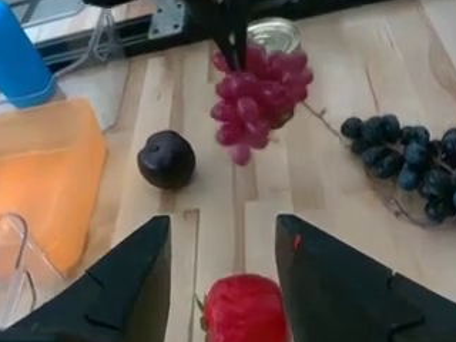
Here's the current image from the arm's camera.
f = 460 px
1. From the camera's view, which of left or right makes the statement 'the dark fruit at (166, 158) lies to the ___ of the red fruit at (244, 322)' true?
Left.
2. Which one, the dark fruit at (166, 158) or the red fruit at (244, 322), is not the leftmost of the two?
The red fruit.
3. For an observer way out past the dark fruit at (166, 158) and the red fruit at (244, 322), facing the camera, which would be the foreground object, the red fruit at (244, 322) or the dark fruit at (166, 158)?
The dark fruit.
